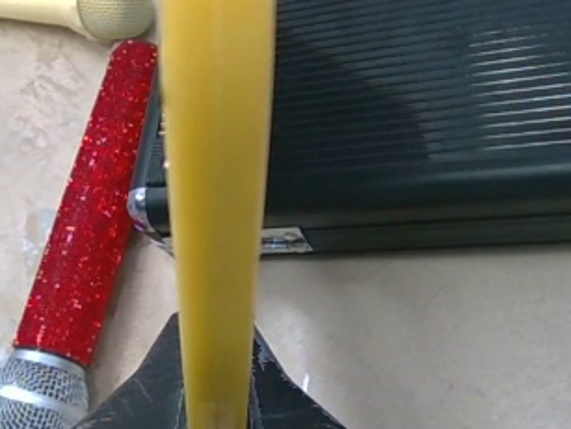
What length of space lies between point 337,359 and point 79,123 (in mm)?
229

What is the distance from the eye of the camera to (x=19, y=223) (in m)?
0.43

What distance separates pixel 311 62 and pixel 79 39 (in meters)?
0.22

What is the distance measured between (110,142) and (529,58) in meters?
0.21

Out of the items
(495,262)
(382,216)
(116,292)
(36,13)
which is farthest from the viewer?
(36,13)

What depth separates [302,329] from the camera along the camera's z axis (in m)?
0.34

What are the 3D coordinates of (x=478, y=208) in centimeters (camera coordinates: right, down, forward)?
(7.2, -0.2, 28.3)

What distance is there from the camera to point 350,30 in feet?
1.07

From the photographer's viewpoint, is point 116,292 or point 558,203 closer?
point 558,203

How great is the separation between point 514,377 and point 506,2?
0.497 feet

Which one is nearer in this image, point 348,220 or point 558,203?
point 558,203

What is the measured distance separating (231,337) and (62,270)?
0.972ft

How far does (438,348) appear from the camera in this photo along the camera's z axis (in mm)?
313

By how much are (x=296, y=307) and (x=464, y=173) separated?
106mm

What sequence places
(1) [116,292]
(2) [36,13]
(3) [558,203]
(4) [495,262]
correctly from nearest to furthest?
(3) [558,203], (4) [495,262], (1) [116,292], (2) [36,13]

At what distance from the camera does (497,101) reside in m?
0.29

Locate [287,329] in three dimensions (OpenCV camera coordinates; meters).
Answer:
(0.000, 0.054, 0.339)

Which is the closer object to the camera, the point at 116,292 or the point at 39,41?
the point at 116,292

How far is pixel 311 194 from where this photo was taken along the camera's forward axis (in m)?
0.30

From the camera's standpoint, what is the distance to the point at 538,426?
28.7 cm

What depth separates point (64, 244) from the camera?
0.36 meters

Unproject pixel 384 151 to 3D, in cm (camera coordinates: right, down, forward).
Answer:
(3.8, -2.5, 29.3)

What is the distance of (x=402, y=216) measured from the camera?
294 millimetres
